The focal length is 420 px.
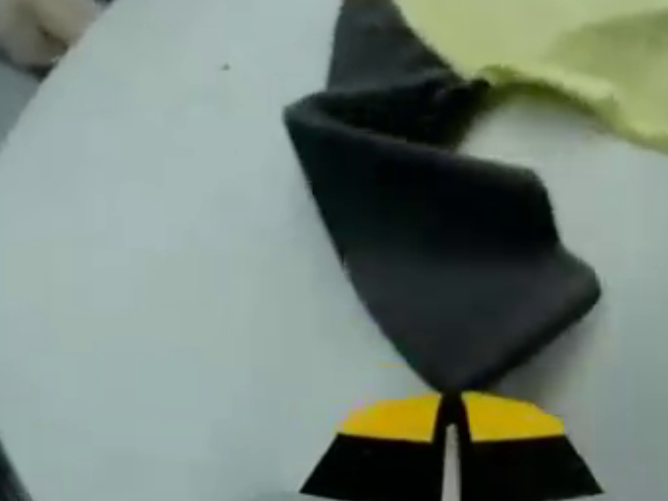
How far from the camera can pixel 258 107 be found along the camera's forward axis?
33.7cm

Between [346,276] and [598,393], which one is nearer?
[598,393]

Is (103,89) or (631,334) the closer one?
(631,334)

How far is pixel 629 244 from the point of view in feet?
0.617

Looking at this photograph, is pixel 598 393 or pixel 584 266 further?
pixel 584 266

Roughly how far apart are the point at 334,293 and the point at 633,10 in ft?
1.060

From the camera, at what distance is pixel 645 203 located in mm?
192

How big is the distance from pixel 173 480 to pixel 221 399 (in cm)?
7.3

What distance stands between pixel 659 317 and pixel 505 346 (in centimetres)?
9.1

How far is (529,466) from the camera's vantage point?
7.0cm

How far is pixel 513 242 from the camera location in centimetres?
20.6

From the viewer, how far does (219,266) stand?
0.283 m

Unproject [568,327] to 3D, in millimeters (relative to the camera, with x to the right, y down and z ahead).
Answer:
(111, 40, 178)

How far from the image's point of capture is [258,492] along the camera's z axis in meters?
0.214

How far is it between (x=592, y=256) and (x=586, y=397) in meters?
0.078

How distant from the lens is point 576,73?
0.237 metres

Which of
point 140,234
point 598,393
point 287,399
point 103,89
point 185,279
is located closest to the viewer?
point 598,393

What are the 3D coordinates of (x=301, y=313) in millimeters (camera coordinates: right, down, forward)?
(-20, 37, 246)

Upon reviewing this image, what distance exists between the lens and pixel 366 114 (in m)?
0.274

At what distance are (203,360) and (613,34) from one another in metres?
0.381

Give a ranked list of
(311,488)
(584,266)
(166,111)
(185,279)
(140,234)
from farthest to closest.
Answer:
(166,111) → (140,234) → (185,279) → (584,266) → (311,488)

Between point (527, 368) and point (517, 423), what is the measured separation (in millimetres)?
115

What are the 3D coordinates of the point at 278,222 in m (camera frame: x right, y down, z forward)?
(-0.038, -0.018, 0.278)
